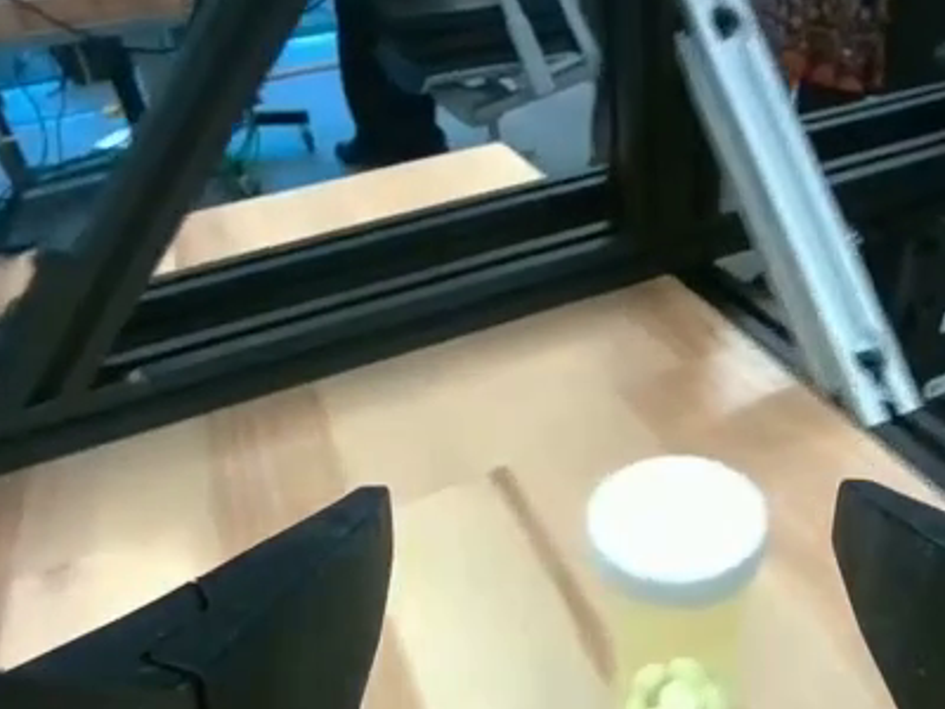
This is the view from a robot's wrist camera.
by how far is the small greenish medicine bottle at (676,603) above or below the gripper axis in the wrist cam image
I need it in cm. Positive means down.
1.2
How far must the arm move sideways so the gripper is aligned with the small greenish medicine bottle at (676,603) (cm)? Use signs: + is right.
0.9
